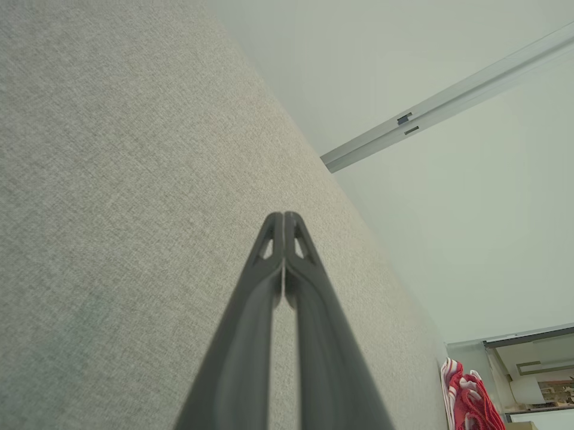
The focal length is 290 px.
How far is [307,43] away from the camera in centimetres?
63.3

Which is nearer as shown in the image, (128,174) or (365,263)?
(128,174)

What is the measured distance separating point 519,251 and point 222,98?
103.9 centimetres

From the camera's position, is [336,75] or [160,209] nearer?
[160,209]

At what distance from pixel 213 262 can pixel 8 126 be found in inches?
5.21

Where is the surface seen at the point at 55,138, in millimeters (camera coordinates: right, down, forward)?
(-121, -40, 143)

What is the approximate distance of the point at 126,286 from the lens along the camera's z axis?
0.150 meters

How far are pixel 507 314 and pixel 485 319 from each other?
0.077 meters

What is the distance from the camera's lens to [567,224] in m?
0.832

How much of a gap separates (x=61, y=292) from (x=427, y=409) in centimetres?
48.6

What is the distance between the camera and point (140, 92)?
0.196m

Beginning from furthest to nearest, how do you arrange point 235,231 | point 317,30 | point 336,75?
point 336,75
point 317,30
point 235,231

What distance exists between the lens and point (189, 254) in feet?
0.607

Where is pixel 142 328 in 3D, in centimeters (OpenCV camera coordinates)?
(-7.6, 6.0, 15.0)

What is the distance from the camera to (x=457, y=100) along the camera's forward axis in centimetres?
67.4

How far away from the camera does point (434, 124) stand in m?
0.719

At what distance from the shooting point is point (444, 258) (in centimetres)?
98.6

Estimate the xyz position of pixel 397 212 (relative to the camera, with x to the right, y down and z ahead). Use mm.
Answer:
(337, -7, 902)

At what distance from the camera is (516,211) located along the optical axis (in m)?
0.833

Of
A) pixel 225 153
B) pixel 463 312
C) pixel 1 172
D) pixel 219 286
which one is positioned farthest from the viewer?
pixel 463 312

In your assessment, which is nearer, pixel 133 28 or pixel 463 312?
pixel 133 28

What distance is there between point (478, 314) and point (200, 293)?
4.148 feet

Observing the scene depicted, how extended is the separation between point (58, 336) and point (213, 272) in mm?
91
